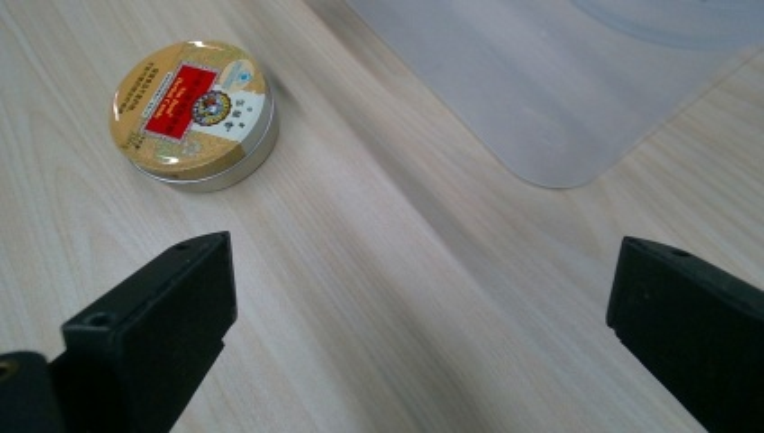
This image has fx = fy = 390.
Would the round gold candy tin at x=195, y=121 be too wide for fingers opened to 4 cm? Reply YES or NO.
YES

Assuming the camera doesn't move, which way should the round gold candy tin at x=195, y=121 be pushed sideways so it sits in the horizontal centre of the image?
right

Which lateral direction should the red label be displaced in so that it is horizontally centred in the frame, the camera remaining stationary?
right

